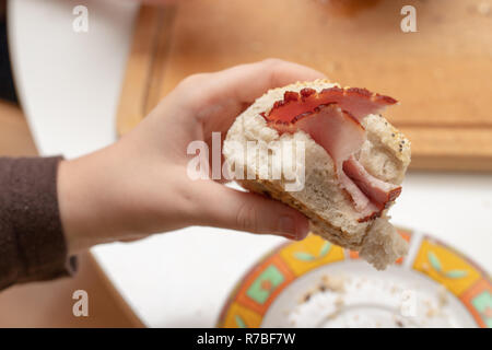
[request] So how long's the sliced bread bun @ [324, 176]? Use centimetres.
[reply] ~9.5 cm
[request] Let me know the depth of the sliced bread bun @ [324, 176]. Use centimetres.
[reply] ~31.2 cm
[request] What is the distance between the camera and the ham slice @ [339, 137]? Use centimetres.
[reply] ~30.3 cm
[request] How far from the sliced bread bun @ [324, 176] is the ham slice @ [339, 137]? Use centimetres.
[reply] ~2.0 cm
